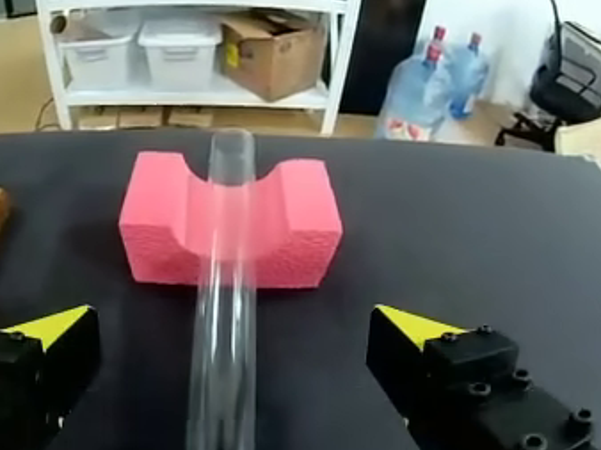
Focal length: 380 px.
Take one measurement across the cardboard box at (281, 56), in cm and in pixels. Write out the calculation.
Physical size ≈ 39.3 cm
Opposite edges: (224, 56), (322, 56)
Size in pixels = 322 - 224 = 98 px
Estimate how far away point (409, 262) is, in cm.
17.2
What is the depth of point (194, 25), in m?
1.38
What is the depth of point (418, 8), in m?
1.35
